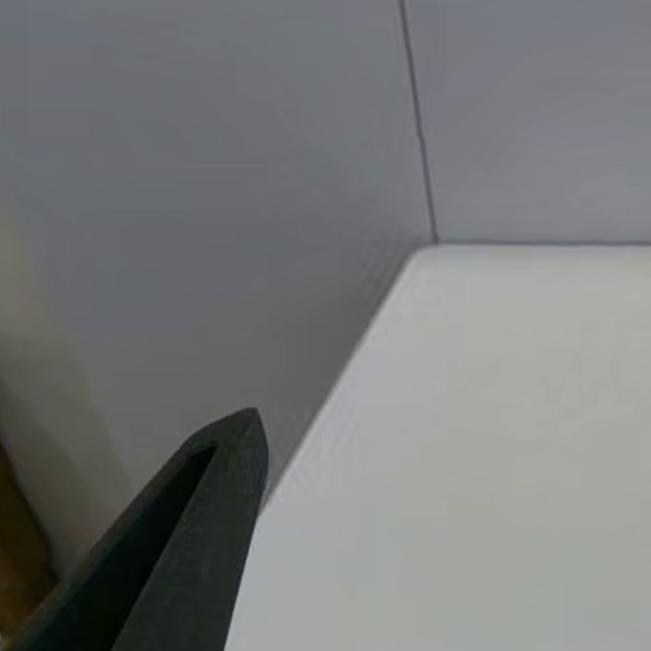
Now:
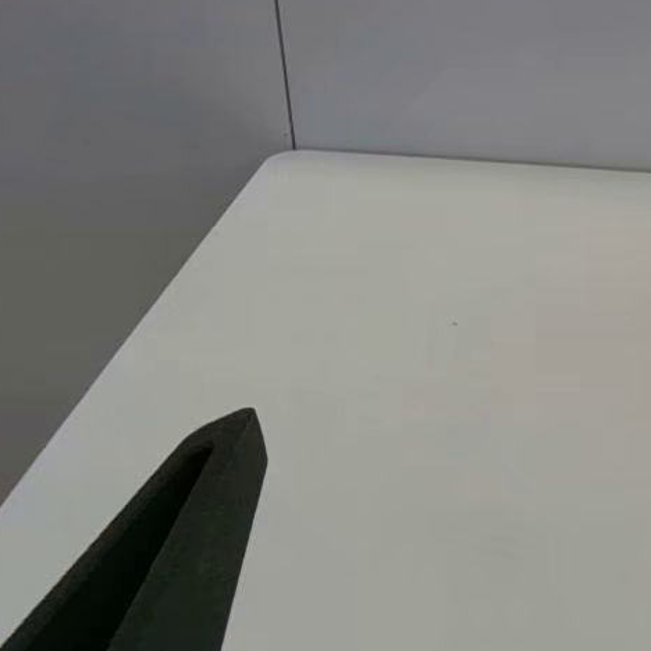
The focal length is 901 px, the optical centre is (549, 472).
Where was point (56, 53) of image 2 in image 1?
[234, 178]
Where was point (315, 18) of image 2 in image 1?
[452, 133]
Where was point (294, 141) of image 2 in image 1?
[436, 235]
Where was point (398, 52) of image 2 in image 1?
[526, 156]
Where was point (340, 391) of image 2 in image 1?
[484, 481]
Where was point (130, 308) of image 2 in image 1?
[294, 387]
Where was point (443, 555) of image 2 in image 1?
[578, 634]
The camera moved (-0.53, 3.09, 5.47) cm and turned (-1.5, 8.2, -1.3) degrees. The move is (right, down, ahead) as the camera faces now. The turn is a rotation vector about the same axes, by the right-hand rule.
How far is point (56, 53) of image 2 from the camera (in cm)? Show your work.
Same point in image 1: (234, 178)
Lens distortion: small
Corrected for the turn = (234, 178) rotated by (1.5, -8.2, 1.3) degrees = (84, 123)
Disparity in y = 123 - 53 = 70 px
Pixels from centre = 123 - 472 = -349 px
Depth = (focal length × move down - pixels from centre × move ahead) / disparity = (901 × 3.09 - (-349) × 5.47) / 70 = (2784.09 - (-1909.03)) / 70 = 4693.12 / 70 = 67.0 cm
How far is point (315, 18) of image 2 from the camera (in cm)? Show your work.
Same point in image 1: (452, 133)
Lens distortion: small
Corrected for the turn = (452, 133) rotated by (1.5, -8.2, 1.3) degrees = (325, 93)
Disparity in y = 93 - 18 = 75 px
Pixels from centre = 93 - 472 = -379 px
Depth = (focal length × move down - pixels from centre × move ahead) / disparity = (901 × 3.09 - (-379) × 5.47) / 75 = (2784.09 - (-2073.13)) / 75 = 4857.22 / 75 = 64.8 cm
